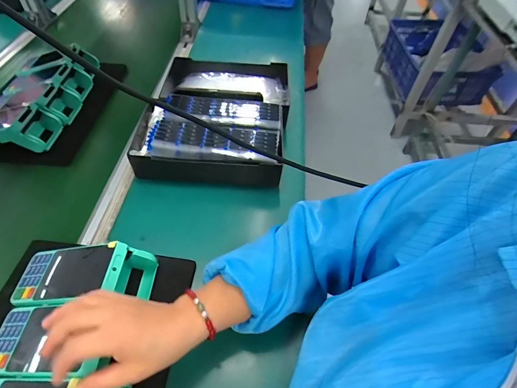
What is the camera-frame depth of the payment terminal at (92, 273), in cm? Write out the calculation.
Opposite edges: (20, 277), (156, 268)
Real span across the line of sight ≈ 17.2 cm
Span in the image = √((156 − 20)² + (277 − 268)²) = 136 px
Focal length ≈ 310 px
Distance from the camera = focal length × real span / span in the image = 310 × 17.2 / 136 = 39.2 cm
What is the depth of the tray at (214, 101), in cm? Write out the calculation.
Opposite edges: (138, 123), (285, 122)
Real span across the line of sight ≈ 28.1 cm
Span in the image = √((285 − 138)² + (123 − 122)²) = 147 px
Distance from the camera = focal length × real span / span in the image = 310 × 28.1 / 147 = 59.3 cm
